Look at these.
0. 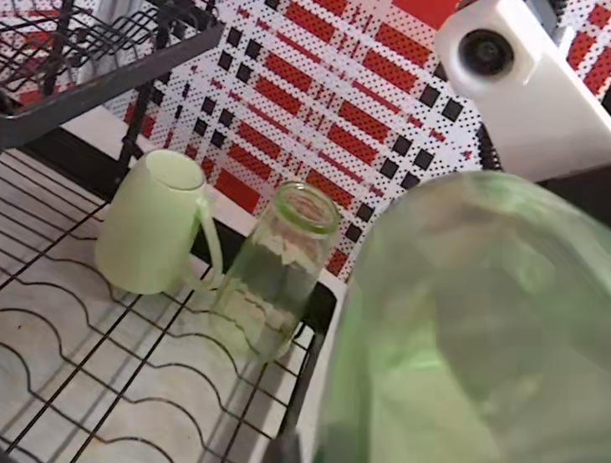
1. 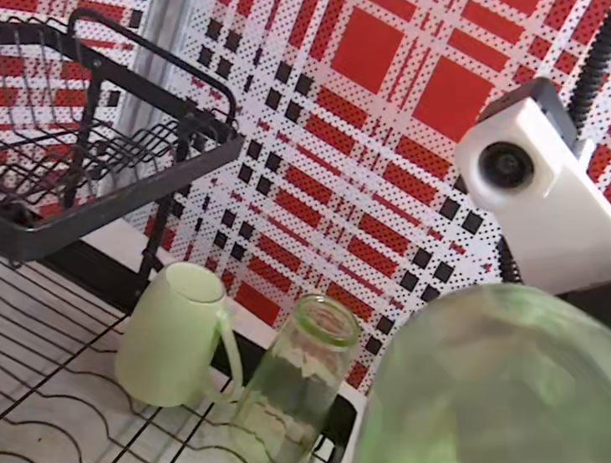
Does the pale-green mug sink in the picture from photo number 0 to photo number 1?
yes
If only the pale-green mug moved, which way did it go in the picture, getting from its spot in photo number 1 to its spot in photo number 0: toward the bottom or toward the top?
toward the top
